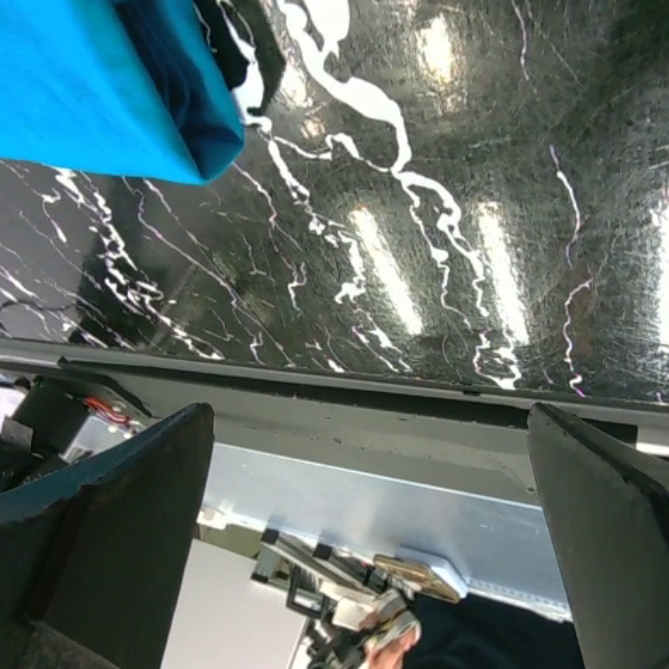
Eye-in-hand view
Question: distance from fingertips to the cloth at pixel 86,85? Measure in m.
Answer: The distance from the fingertips to the cloth at pixel 86,85 is 0.135 metres.

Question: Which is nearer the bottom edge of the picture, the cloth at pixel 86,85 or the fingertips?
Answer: The fingertips are nearer the bottom of the picture than the cloth at pixel 86,85.

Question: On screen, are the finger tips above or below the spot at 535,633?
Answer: The finger tips appear above the spot at 535,633 in the shot.

